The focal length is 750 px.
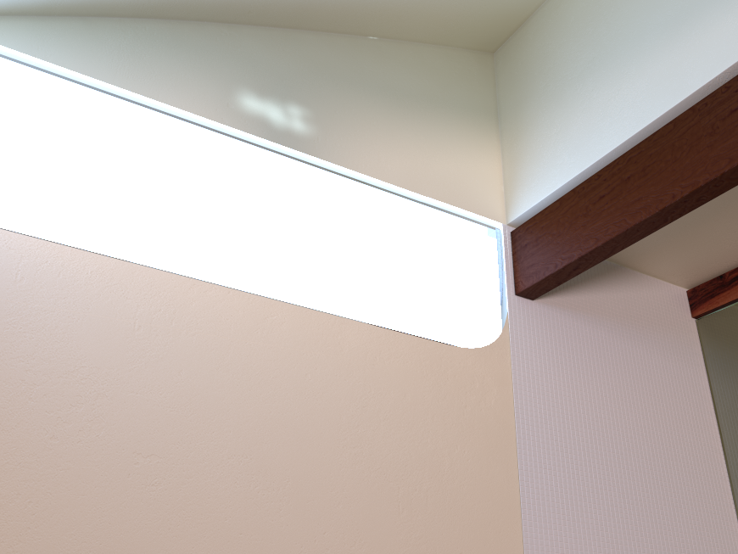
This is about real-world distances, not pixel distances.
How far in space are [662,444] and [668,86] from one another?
4.31ft

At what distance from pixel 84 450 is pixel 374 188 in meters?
1.40

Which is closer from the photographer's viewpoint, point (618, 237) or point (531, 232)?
point (618, 237)

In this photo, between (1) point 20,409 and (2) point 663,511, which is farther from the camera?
(2) point 663,511

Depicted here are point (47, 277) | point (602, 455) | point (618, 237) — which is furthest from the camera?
point (602, 455)

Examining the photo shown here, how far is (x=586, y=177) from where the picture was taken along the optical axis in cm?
271

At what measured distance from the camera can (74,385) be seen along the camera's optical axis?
186 centimetres

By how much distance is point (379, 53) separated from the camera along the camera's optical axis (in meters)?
3.14

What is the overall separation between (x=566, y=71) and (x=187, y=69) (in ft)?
4.73

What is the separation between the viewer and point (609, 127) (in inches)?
103

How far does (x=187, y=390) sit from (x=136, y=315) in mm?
248

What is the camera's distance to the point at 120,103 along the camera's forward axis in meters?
2.41

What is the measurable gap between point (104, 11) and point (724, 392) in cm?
273

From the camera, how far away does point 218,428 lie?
1.99 metres

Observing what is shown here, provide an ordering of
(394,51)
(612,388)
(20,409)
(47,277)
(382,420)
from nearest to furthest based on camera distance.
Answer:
(20,409) < (47,277) < (382,420) < (612,388) < (394,51)

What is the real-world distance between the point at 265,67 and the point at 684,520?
2.25 meters

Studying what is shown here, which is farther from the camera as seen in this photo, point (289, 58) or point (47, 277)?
point (289, 58)

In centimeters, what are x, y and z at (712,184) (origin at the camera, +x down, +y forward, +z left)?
(-26, 217, -99)

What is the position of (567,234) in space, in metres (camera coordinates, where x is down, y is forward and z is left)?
(-0.15, 2.65, -0.70)

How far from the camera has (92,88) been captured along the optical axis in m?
2.36

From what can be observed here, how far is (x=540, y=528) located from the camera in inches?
93.1

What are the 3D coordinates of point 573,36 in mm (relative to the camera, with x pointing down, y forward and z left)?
(-947, 3025, -808)

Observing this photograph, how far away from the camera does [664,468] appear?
2.77 meters
